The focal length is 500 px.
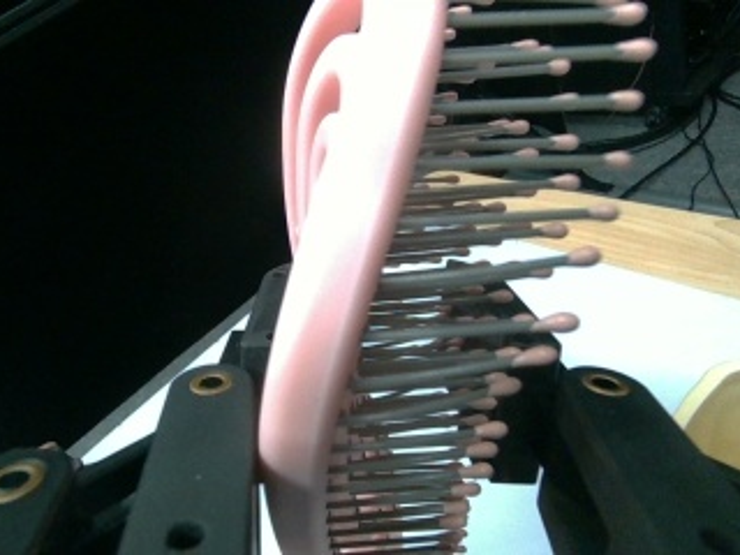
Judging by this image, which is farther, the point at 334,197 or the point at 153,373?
the point at 153,373

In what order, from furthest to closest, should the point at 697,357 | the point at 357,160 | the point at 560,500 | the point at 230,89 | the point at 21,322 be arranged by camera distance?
the point at 230,89
the point at 21,322
the point at 697,357
the point at 560,500
the point at 357,160

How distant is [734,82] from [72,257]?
1784mm

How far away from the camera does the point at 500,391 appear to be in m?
0.076

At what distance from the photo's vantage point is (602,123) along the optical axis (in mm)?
1560

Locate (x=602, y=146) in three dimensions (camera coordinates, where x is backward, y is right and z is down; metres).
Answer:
(-1.483, 0.656, -0.372)

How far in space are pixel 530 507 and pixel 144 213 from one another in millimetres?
941

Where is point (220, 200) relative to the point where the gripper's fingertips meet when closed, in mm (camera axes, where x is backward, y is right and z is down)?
(-991, -335, -180)

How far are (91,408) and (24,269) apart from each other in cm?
35.4

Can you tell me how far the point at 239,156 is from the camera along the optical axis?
3.600ft

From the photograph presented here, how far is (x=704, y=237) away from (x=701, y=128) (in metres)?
1.252

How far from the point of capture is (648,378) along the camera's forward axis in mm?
326

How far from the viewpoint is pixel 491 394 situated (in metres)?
0.076

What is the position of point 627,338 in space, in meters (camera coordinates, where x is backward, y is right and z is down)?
(-0.352, 0.172, 0.041)

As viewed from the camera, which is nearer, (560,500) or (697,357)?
(560,500)

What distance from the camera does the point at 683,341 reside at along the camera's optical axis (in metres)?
0.336

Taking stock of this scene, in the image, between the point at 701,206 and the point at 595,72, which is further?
the point at 595,72

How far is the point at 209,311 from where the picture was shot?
3.866 feet

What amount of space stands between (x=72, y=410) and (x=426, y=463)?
1.190 meters

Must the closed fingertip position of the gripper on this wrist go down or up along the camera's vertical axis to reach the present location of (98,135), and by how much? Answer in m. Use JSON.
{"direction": "up", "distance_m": 0.276}

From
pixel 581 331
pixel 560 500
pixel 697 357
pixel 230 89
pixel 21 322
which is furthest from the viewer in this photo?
pixel 230 89

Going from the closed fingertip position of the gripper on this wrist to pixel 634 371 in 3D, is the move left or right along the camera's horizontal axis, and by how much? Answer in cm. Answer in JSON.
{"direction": "right", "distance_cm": 16.8}

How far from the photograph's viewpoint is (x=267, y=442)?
0.201 feet

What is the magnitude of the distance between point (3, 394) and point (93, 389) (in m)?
0.171

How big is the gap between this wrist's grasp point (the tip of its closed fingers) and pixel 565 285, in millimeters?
329

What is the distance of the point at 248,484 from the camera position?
0.180 ft

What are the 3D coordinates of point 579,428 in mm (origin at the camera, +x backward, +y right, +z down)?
(-69, 28, 20)
